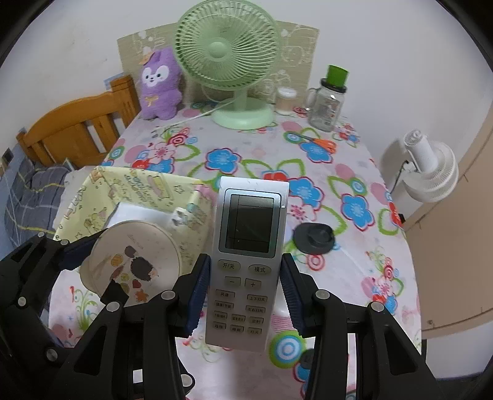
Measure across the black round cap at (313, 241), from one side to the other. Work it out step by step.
Actual size ~ 5.0 cm
Edge pixels: (313, 222), (313, 255)
Size in pixels = 255 - 222 = 33 px
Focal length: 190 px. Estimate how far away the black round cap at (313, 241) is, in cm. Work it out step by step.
Depth = focal length * actual size / size in pixels = 190 * 5.0 / 33 = 28.8 cm
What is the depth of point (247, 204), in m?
0.116
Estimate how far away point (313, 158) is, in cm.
39.1
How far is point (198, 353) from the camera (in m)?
0.190
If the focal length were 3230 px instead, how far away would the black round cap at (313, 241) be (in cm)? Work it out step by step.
Depth = focal length * actual size / size in pixels = 3230 * 5.0 / 33 = 489.4 cm
